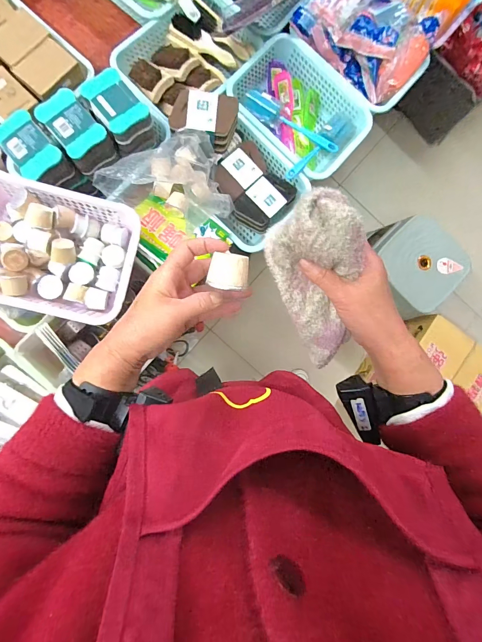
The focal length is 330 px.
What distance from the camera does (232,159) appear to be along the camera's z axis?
28.56 inches

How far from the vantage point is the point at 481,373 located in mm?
1069

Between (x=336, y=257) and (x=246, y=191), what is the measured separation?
1.626ft

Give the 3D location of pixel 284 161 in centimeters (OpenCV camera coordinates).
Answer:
(9.8, -36.3, 74.2)

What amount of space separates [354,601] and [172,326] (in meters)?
0.23

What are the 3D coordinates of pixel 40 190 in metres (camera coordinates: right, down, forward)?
(-0.362, -0.236, 0.587)

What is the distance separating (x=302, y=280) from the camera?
1.093 ft

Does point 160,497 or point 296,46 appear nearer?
point 160,497

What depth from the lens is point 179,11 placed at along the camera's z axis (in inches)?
29.19

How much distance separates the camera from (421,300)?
1.11 meters

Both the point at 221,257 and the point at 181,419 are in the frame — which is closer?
the point at 181,419

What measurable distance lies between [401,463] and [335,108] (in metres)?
0.86

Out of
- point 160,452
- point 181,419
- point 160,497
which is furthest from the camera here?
point 181,419

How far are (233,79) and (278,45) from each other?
0.504 ft

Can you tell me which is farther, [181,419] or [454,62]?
[454,62]

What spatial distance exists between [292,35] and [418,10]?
1.023 ft

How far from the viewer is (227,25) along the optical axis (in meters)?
0.68

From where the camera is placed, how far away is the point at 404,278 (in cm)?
108.9

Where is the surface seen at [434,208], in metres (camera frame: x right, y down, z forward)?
(0.901, -0.522, 1.514)

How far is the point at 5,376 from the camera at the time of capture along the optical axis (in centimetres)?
65.4

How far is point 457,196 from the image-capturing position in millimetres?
1547

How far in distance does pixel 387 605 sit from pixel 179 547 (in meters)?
0.10

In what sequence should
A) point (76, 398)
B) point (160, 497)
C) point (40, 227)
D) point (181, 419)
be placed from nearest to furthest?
point (160, 497) < point (181, 419) < point (76, 398) < point (40, 227)
